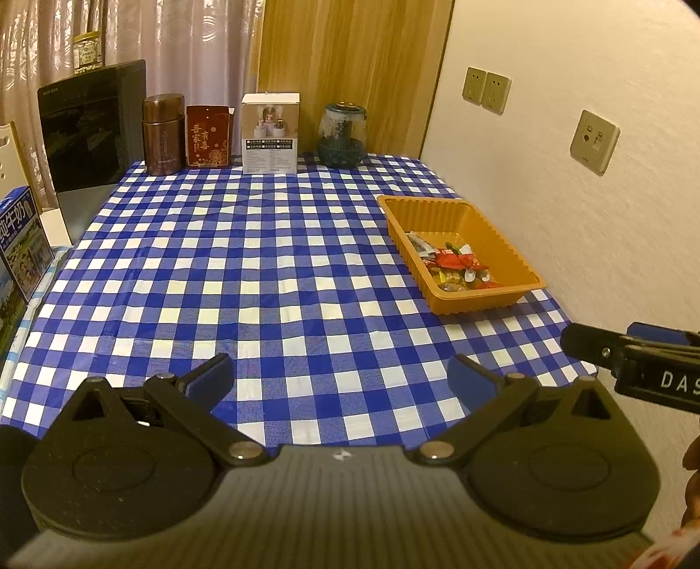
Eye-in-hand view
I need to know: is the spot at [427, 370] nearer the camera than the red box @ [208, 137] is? yep
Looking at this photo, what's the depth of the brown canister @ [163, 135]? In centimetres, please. The depth is 64.9 centimetres.
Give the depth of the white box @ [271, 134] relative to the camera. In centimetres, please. About 70.0 centimetres.
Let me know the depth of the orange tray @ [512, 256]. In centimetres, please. Close to 50.8 centimetres.
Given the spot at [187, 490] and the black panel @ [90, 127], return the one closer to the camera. The spot at [187, 490] is nearer.
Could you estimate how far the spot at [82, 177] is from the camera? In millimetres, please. Around 792 millimetres.
